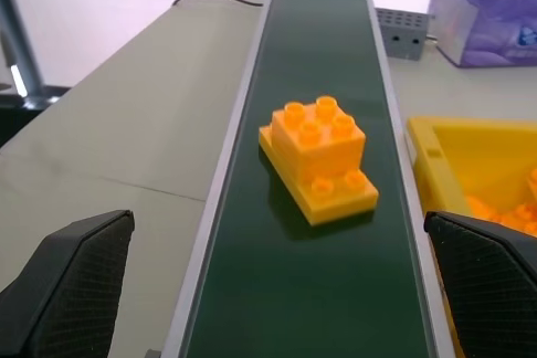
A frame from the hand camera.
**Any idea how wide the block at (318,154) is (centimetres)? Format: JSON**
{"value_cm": 4.0}

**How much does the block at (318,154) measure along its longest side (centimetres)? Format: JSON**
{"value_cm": 5.8}

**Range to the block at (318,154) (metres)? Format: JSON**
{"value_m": 0.179}

